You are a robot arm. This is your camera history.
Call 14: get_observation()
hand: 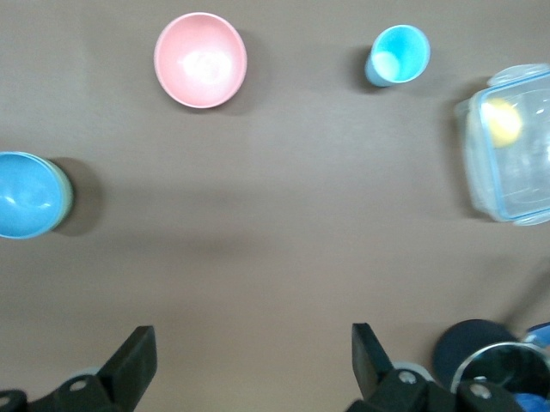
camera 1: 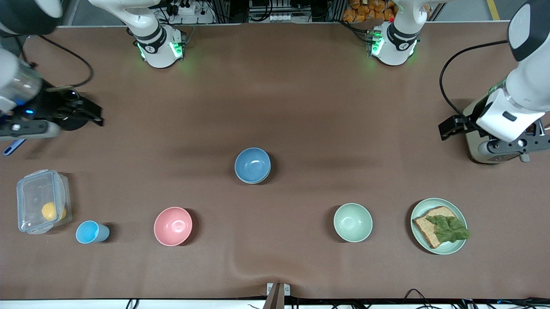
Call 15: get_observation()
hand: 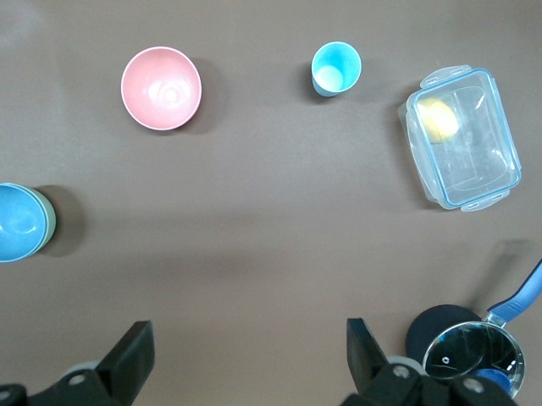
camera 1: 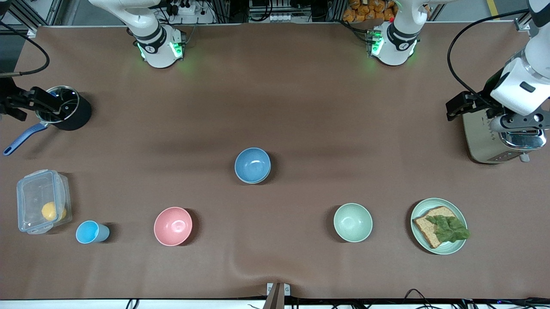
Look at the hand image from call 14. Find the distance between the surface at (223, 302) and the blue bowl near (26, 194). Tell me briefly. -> Best guess: 38.5 cm.
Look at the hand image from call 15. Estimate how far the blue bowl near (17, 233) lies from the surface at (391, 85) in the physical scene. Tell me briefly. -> Estimated: 74.1 cm.
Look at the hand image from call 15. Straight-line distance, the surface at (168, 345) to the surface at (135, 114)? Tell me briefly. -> About 44.5 cm.
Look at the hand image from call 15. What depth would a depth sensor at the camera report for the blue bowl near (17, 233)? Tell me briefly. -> Around 60.4 cm.
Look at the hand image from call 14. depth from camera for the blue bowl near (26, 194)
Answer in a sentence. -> That's 56.0 cm.
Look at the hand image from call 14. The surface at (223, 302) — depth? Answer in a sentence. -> I'd say 60.8 cm.
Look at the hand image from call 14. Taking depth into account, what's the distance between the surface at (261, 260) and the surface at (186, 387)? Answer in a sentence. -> My estimate is 29.7 cm.
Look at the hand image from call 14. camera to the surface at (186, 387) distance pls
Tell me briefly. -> Depth: 63.7 cm.
